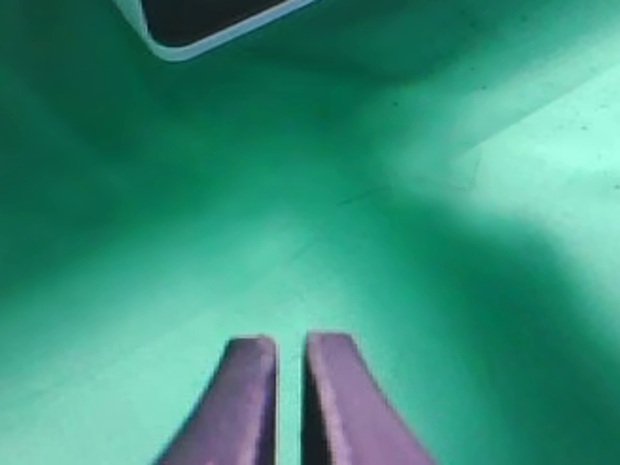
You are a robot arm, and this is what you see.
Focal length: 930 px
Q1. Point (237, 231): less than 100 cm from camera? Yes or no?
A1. yes

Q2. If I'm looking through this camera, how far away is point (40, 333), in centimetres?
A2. about 48.3 cm

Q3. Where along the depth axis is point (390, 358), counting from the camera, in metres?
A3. about 0.475 m

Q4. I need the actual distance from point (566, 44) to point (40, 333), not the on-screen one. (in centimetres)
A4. about 35.2 cm

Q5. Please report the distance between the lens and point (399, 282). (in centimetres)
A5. about 49.6 cm

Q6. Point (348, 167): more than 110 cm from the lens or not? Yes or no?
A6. no

